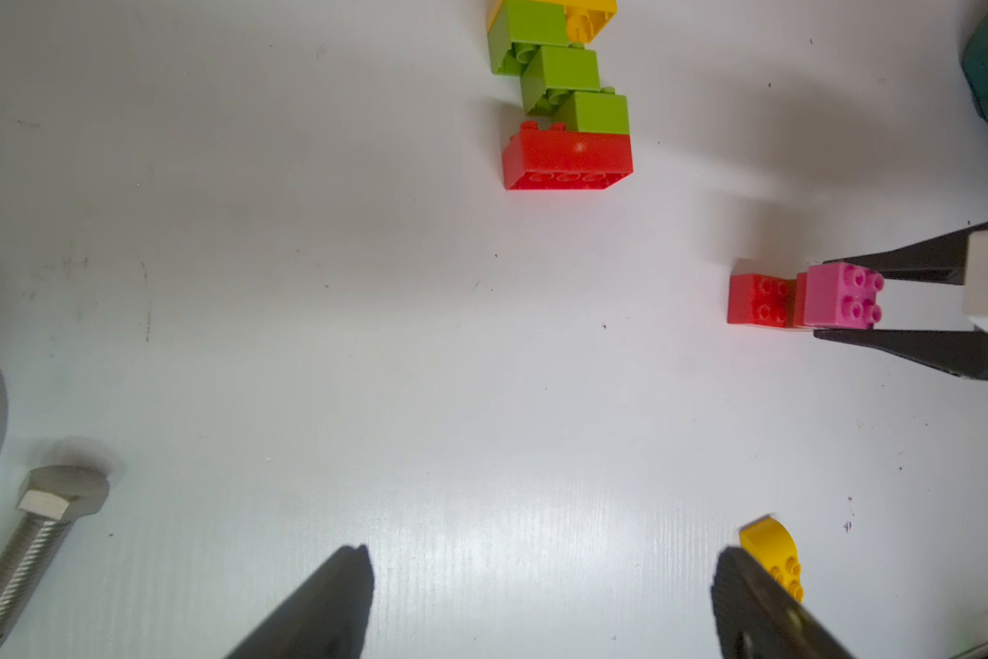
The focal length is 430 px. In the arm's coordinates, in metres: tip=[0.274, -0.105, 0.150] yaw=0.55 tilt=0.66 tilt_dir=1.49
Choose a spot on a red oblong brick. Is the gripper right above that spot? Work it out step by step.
Red oblong brick: pixel (567, 157)
Spot straight below the gripper: (430, 444)
Error right in the image ≈ 0.060 m
Error up in the image ≈ 0.137 m
Image right, in the arm's axes = (cos(yaw), sin(yaw)) = (cos(0.55), sin(0.55)) = (0.853, 0.523)
Image up, in the arm's axes = (-sin(yaw), cos(yaw)) = (-0.523, 0.853)
Move = error right × image right + error up × image up = 0.060 × (0.853, 0.523) + 0.137 × (-0.523, 0.853) = (-0.020, 0.148) m
Target = tip + move = (0.274, -0.105) + (-0.020, 0.148) = (0.254, 0.043) m
Length of the move = √((-0.020)² + 0.148²) = 0.149 m
Lined up (within 0.02 m)? 0.149 ≥ 0.02, so no
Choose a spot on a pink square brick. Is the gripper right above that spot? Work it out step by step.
Pink square brick: pixel (843, 296)
Spot straight below the gripper: (430, 444)
Error right in the image ≈ 0.228 m
Error up in the image ≈ 0.075 m
Image right, in the arm's axes = (cos(yaw), sin(yaw)) = (cos(0.55), sin(0.55)) = (0.853, 0.523)
Image up, in the arm's axes = (-sin(yaw), cos(yaw)) = (-0.523, 0.853)
Move = error right × image right + error up × image up = 0.228 × (0.853, 0.523) + 0.075 × (-0.523, 0.853) = (0.155, 0.183) m
Target = tip + move = (0.274, -0.105) + (0.155, 0.183) = (0.429, 0.078) m
Length of the move = √(0.155² + 0.183²) = 0.240 m
Lined up (within 0.02 m)? 0.240 ≥ 0.02, so no
